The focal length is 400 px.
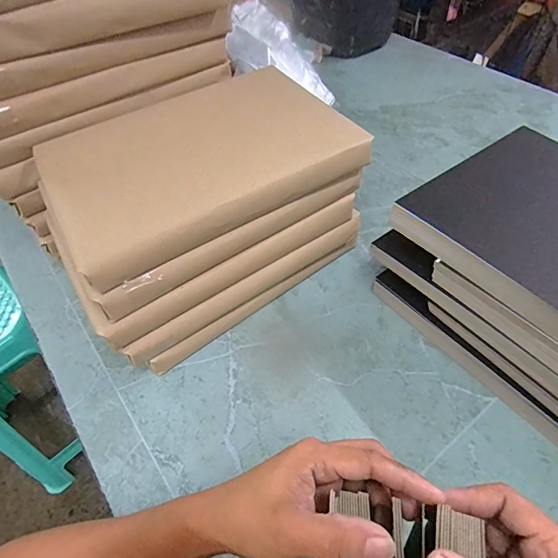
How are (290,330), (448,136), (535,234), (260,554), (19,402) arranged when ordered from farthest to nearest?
(19,402)
(448,136)
(290,330)
(535,234)
(260,554)

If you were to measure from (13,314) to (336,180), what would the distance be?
0.881 m

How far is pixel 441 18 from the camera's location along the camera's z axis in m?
2.224

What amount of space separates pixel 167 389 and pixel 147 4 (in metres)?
0.537

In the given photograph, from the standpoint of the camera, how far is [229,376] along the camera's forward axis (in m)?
0.554

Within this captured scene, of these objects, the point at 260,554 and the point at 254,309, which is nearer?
the point at 260,554

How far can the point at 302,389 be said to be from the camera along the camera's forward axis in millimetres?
533

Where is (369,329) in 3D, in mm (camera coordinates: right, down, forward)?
(132, 75, 587)

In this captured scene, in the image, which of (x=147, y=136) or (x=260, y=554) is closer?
(x=260, y=554)

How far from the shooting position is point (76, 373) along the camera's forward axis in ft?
1.879

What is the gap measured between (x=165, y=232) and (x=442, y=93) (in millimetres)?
914

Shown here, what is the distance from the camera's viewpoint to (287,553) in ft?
0.694

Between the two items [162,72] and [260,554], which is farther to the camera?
[162,72]

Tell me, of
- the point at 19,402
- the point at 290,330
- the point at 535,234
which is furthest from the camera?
the point at 19,402

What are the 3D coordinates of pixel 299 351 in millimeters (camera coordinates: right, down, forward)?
(29, 103, 566)

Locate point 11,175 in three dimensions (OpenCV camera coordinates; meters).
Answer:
(-0.389, -0.150, 0.582)

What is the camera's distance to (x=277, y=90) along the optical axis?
602 mm

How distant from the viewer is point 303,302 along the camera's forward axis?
2.050 ft

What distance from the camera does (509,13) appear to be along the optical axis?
7.180 feet

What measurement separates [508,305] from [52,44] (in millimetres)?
657

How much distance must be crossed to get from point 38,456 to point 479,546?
4.293 feet

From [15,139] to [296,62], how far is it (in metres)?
0.658

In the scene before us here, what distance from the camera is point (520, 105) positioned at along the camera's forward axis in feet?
3.237
